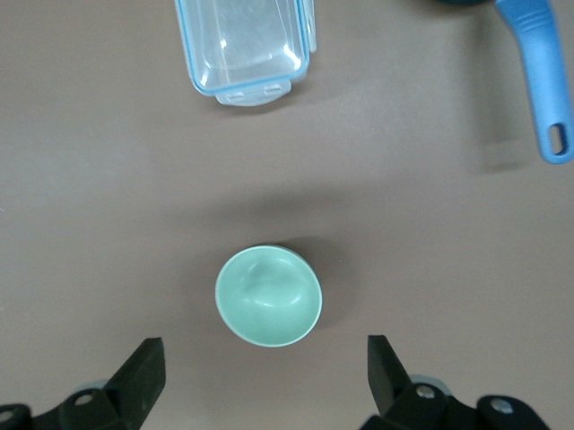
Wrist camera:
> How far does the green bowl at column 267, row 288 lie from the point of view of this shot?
Approximately 47.5 cm.
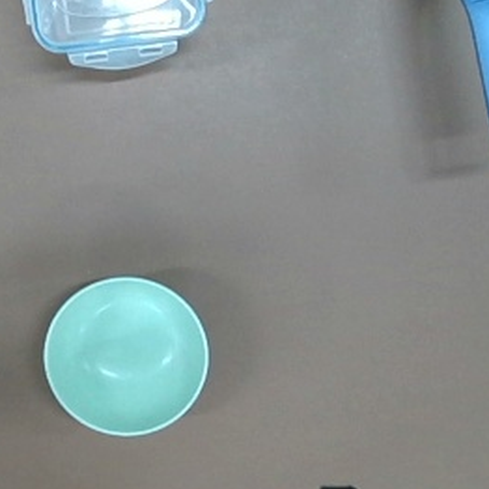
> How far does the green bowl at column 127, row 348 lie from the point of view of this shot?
Approximately 63.4 cm.
